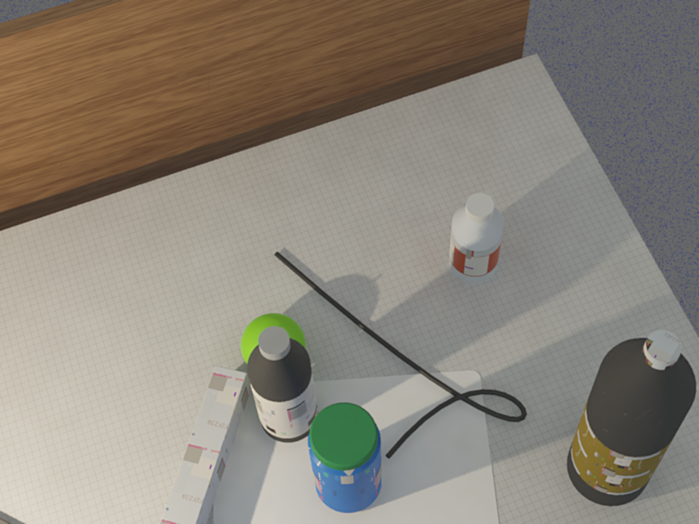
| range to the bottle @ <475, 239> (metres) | 1.35 |
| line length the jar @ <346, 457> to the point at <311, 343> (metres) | 0.24 |
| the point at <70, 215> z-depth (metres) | 1.50 |
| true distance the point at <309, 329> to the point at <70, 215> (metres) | 0.33 |
